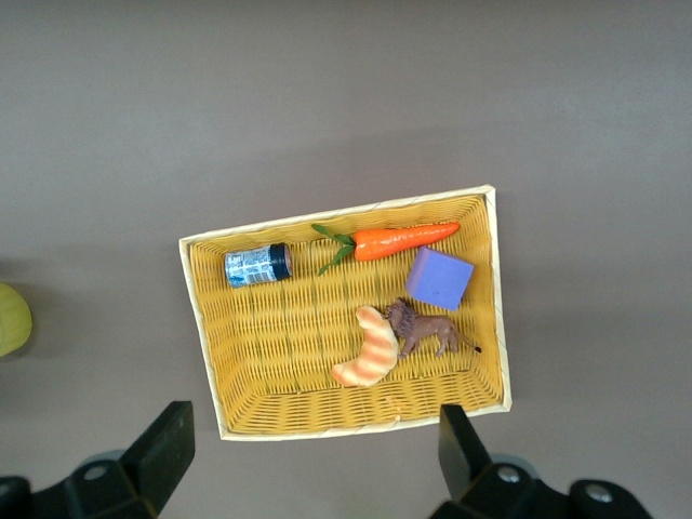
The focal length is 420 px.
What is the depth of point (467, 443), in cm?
11.9
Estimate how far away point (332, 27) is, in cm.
53.1
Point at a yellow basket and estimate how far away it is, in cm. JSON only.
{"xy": [273, 337], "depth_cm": 59.6}
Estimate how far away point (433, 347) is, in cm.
58.4
